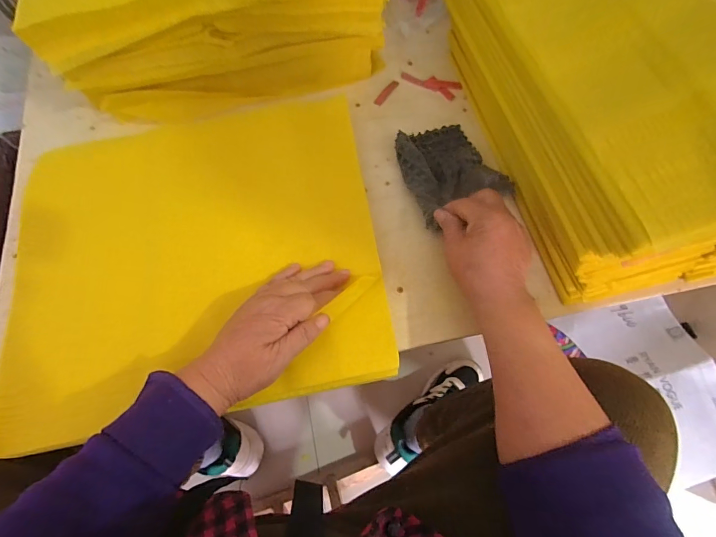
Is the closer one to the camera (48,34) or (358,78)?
(48,34)

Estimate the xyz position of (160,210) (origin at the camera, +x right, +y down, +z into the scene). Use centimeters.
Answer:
(-20.4, -6.0, 36.8)

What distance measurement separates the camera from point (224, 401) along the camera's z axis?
0.903 feet

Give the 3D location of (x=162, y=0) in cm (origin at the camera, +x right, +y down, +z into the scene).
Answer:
(-18.9, -25.9, 34.5)

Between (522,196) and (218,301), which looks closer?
(218,301)

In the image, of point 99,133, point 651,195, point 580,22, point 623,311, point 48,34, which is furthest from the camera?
point 623,311

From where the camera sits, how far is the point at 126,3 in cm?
33.8

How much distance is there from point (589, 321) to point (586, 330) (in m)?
0.020

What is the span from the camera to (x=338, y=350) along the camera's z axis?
0.320 m

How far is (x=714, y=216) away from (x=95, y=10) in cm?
52.9

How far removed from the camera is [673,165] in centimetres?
24.0

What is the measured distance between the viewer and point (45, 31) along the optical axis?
340 mm

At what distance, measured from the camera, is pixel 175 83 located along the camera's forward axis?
456 mm

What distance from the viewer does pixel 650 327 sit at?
2.087ft

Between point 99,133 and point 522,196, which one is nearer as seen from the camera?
point 522,196

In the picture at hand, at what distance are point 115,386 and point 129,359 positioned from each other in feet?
0.082

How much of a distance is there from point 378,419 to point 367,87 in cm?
59.4

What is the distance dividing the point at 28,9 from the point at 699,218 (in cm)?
58.9

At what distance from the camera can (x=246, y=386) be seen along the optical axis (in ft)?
0.906

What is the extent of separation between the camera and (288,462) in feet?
2.253

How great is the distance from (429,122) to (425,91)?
5.1 centimetres

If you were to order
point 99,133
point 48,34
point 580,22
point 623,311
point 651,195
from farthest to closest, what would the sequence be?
point 623,311 > point 99,133 > point 48,34 > point 580,22 > point 651,195

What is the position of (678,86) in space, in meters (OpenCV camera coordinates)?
(0.226, -0.129, 0.252)
